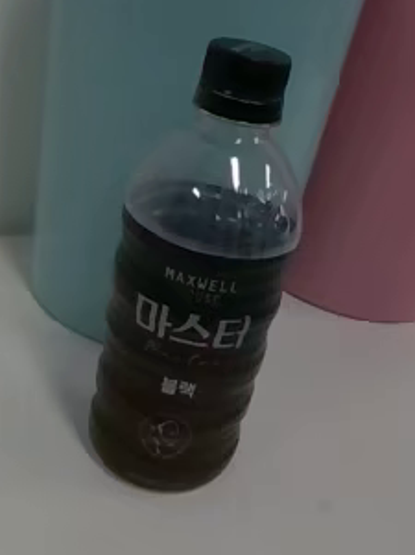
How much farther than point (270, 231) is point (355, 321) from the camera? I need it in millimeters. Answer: 223 mm farther.
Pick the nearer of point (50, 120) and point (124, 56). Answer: The nearer one is point (124, 56).
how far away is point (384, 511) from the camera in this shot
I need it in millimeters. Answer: I'd say 327 mm.
